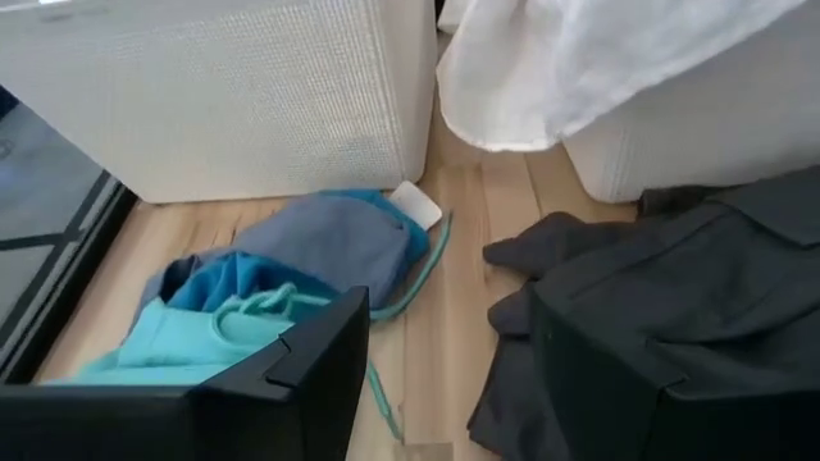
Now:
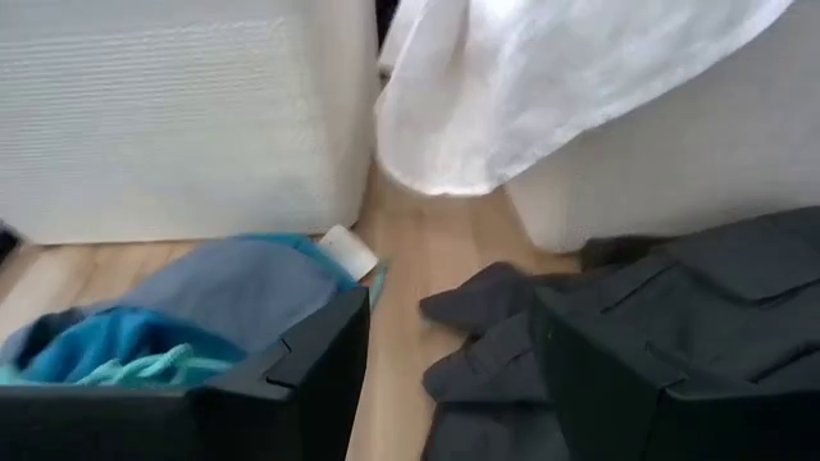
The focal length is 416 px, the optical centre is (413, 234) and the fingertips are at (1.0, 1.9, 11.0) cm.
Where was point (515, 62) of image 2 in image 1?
[577, 26]
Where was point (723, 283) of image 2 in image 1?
[777, 230]
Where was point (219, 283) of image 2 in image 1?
[310, 234]
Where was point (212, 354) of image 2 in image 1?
[311, 292]
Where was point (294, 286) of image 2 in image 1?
[372, 236]
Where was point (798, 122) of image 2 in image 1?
out of view
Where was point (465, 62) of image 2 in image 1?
[527, 25]
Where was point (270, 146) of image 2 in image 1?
[346, 111]
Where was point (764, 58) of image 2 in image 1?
out of view
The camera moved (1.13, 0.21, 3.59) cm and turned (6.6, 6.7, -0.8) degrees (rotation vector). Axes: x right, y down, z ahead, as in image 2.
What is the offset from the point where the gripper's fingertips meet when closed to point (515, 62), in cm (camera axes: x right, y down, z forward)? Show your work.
In image 1: (577, 26)
Lens distortion: small
Corrected for the turn = (577, 26) rotated by (-6.6, -6.7, 0.8) degrees = (519, 91)
Disparity in y = 91 - 62 = 29 px
Pixels from centre = 91 - 234 = -143 px
Depth = (focal length * move down - pixels from centre * move ahead) / disparity = (416 * 0.21 - (-143) * 3.59) / 29 = (87.36 - (-513.37)) / 29 = 600.73 / 29 = 20.7 cm
Right of the camera = (x - centre x) * depth / focal length = (515 - 413) * 20.7 / 416 = 5.1 cm
Down from the camera = (y - centre y) * depth / focal length = (62 - 234) * 20.7 / 416 = -8.6 cm
From the fingertips = (right, down, depth) - fingertips = (5.1, -8.6, 20.7) - (1.0, 1.9, 11.0) = (4.1, -10.5, 9.7) cm
Between the fingers? no
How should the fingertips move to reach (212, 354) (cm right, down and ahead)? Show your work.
In image 1: (311, 292)
Lens distortion: small
Corrected for the turn = (311, 292) rotated by (-6.6, -6.7, 0.8) degrees = (253, 343)
Disparity in x = 253 - 212 = 41 px
Pixels from centre = 253 - 413 = -160 px
Depth = (focal length * move right - pixels from centre * move ahead) / disparity = (416 * 1.13 - (-160) * 3.59) / 41 = (470.08 - (-574.4)) / 41 = 1044.48 / 41 = 25.5 cm
Right of the camera = (x - centre x) * depth / focal length = (212 - 413) * 25.5 / 416 = -12.3 cm
Down from the camera = (y - centre y) * depth / focal length = (354 - 234) * 25.5 / 416 = 7.4 cm
From the fingertips = (right, down, depth) - fingertips = (-12.3, 7.4, 25.5) - (1.0, 1.9, 11.0) = (-13.3, 5.5, 14.5) cm
Between the fingers? no
